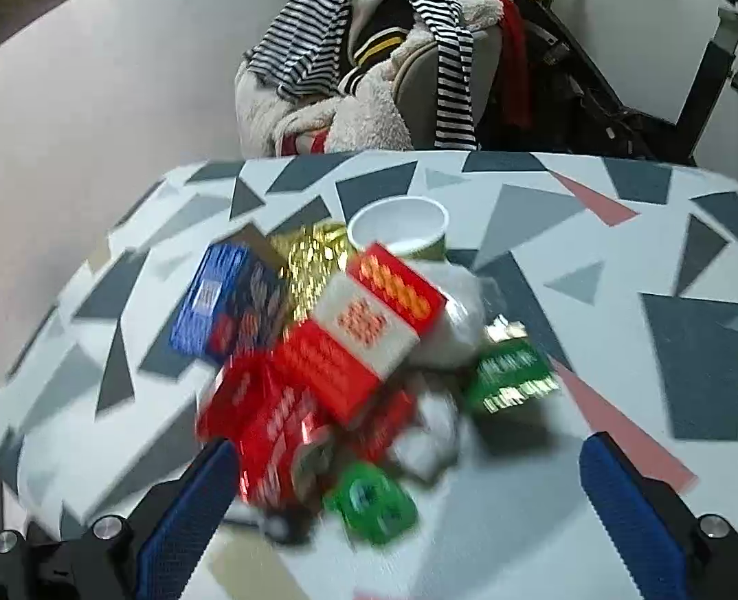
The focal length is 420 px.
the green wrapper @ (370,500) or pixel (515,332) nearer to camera the green wrapper @ (370,500)
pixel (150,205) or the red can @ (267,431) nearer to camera the red can @ (267,431)
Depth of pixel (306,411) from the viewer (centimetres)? about 23.5 cm
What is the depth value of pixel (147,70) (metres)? about 0.894 m
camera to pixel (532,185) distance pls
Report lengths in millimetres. about 456 mm
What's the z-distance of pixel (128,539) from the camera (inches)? about 2.6 in
